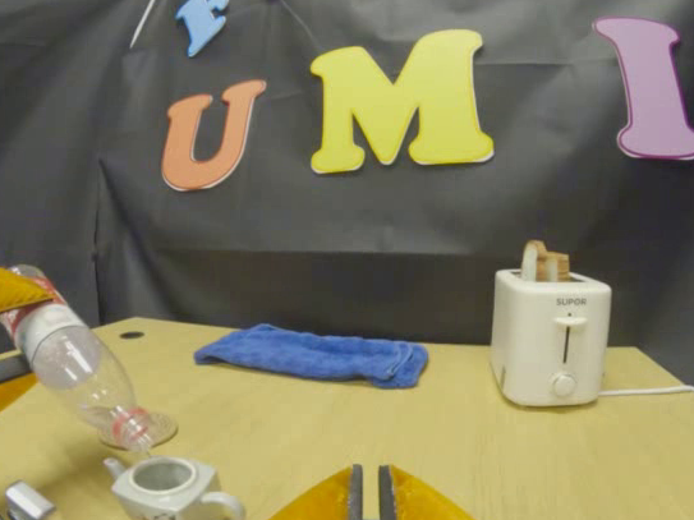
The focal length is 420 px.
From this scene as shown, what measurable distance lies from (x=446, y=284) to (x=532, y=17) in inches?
23.72

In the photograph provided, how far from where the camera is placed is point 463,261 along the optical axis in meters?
0.67

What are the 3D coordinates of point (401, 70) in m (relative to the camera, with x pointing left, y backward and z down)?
(-0.098, -0.709, -0.420)

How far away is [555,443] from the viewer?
0.33 meters

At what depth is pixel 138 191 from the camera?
1.01m

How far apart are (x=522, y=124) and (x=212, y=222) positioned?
68.7 cm

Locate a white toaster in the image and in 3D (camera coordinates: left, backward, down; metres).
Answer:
(552, 332), at (-0.226, -0.401, 0.088)

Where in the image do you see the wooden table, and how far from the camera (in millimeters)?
[578, 486], 247 millimeters

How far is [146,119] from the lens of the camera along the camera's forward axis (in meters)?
1.05

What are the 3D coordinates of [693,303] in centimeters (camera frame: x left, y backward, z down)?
(-55.4, -47.5, 6.5)

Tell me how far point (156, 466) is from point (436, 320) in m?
0.57

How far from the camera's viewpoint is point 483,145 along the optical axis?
25.04 inches

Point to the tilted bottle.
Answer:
(73,364)

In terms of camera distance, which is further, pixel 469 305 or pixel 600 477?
pixel 469 305

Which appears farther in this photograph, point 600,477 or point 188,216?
point 188,216

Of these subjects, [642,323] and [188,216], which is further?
[188,216]

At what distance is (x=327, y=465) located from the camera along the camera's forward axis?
0.33m

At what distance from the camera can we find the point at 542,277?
487 mm

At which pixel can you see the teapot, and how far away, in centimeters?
[171, 497], 18.6 centimeters

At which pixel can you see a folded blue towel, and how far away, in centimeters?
[312, 351], 64.1 centimeters

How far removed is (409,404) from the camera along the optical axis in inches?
18.34

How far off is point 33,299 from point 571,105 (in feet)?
2.41
